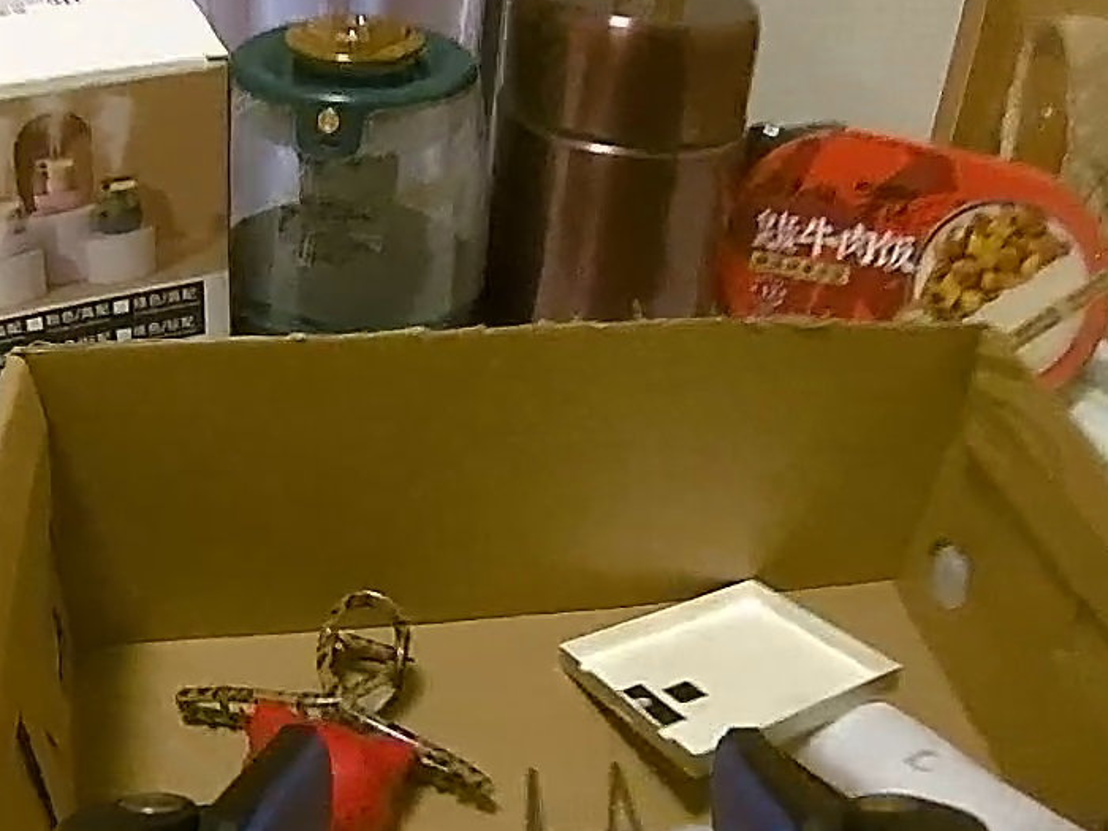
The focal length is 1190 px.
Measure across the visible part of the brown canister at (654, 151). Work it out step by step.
Physical size: about 10.7 cm
Opposite edges: (498, 133), (743, 162)
Size in the image = sqrt((743 - 498)^2 + (162 - 133)^2) = 247 px
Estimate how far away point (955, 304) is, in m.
0.565
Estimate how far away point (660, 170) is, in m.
0.485
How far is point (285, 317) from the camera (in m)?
0.473
